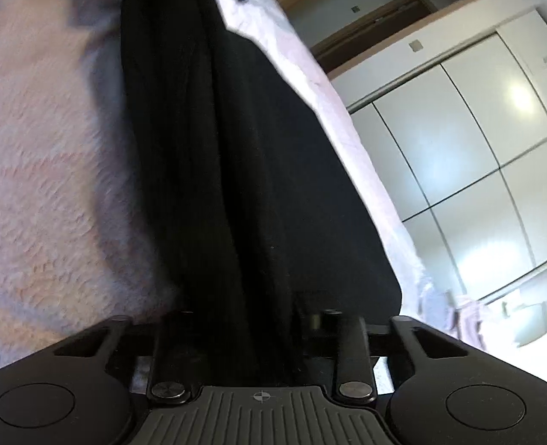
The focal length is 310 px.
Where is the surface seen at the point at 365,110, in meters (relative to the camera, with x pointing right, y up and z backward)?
(0.722, 0.870, -2.319)

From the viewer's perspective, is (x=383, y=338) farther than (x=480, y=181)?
No

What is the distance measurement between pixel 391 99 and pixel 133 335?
255.2 cm

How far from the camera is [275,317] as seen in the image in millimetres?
110

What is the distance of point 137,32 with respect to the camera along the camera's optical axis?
0.388 ft

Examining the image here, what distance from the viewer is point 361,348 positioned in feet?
0.250

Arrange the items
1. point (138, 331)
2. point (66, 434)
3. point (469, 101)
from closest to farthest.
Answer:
point (66, 434)
point (138, 331)
point (469, 101)

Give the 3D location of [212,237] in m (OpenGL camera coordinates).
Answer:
(-0.020, -0.005, -0.104)

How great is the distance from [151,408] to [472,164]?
101.53 inches

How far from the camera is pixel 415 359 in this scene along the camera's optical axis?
0.217ft

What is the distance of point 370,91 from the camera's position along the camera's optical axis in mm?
2267

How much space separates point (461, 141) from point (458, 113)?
0.695 ft

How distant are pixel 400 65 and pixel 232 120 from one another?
255.1 cm

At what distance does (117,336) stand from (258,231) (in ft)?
0.192

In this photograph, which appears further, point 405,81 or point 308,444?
point 405,81

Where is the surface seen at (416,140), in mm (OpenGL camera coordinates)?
(1091, 620, -2211)

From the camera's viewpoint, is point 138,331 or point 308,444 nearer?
point 308,444

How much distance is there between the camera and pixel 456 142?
208.9 cm

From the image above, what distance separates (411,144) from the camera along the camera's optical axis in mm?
2224

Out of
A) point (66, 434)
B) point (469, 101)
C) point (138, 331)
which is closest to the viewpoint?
point (66, 434)

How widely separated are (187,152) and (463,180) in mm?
2507

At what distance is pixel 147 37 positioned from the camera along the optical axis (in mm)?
118

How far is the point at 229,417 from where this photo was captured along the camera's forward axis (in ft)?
0.162
